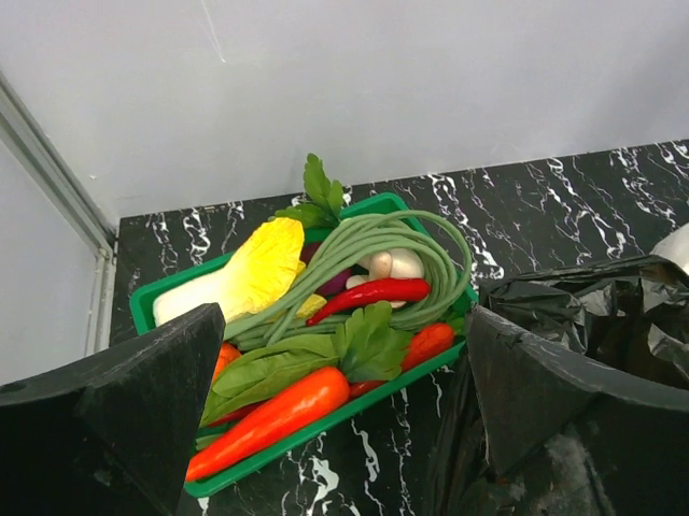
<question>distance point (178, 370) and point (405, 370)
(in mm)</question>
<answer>380 mm.</answer>
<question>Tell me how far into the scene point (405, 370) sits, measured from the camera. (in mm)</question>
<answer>463 mm.</answer>
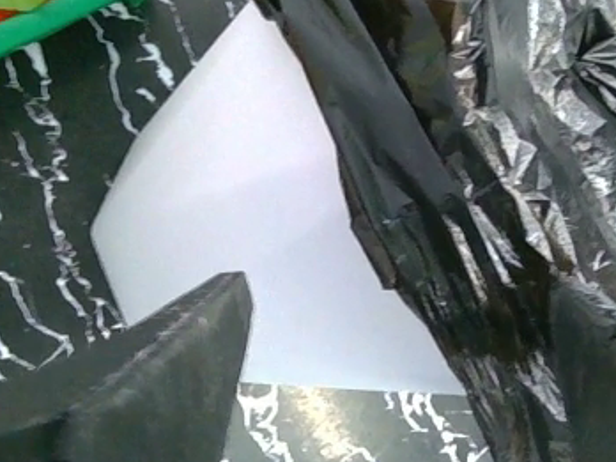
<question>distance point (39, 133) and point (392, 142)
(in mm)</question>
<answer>283 mm.</answer>
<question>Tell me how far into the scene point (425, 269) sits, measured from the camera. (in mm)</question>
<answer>151 mm.</answer>
